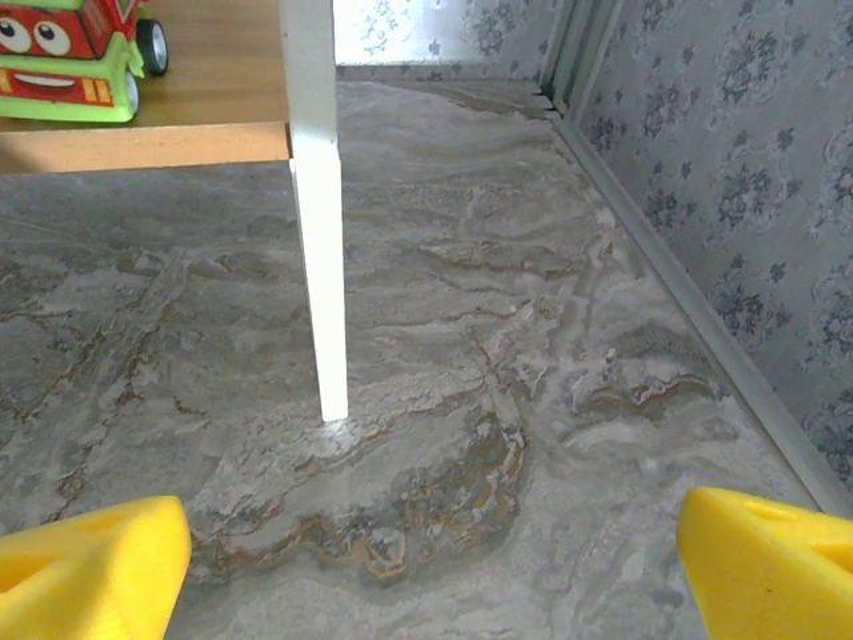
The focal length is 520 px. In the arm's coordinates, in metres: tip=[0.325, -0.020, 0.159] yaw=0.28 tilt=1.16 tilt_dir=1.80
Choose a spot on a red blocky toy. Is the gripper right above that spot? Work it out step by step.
Red blocky toy: pixel (67, 60)
Spot straight below the gripper: below the picture
Offset right in the picture ≈ -0.080 m
Offset up in the picture ≈ 0.079 m
Picture right, in the arm's axes = (cos(yaw), sin(yaw)) = (cos(0.28), sin(0.28)) = (0.961, 0.276)
Picture up, in the arm's axes = (-sin(yaw), cos(yaw)) = (-0.276, 0.961)
Move = offset right · picture right + offset up · picture up = -0.080 · (0.961, 0.276) + 0.079 · (-0.276, 0.961) = (-0.099, 0.054) m
New position = tip + move = (0.325, -0.020) + (-0.099, 0.054) = (0.226, 0.034) m
Length of the move = √((-0.099)² + 0.054²) = 0.113 m
Lined up (within 0.02 m)? 0.113 ≥ 0.02, so no
